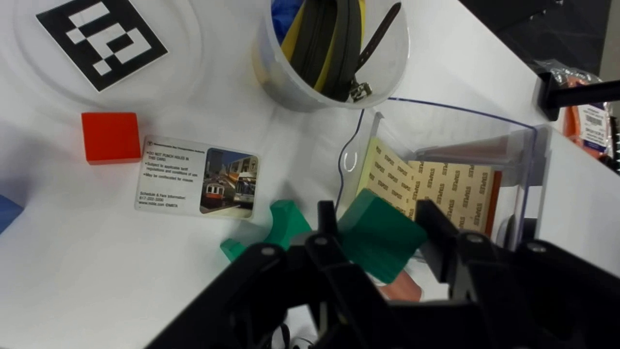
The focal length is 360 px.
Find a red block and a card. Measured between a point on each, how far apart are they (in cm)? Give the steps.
Red block: at (108, 127), depth ≈ 21.6 cm
Card: at (199, 177), depth ≈ 26.7 cm
Offset across the image ≈ 4.9 cm
Depth offset = 26.7 − 21.6 = 5.1 cm
Total distance = √(offset across the image² + depth offset²) = √(4.9² + 5.1²) = 7.1 cm
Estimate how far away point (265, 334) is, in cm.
11.3
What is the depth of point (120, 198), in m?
0.242
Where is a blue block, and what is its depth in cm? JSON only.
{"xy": [11, 209], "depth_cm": 19.7}
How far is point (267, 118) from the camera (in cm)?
29.5
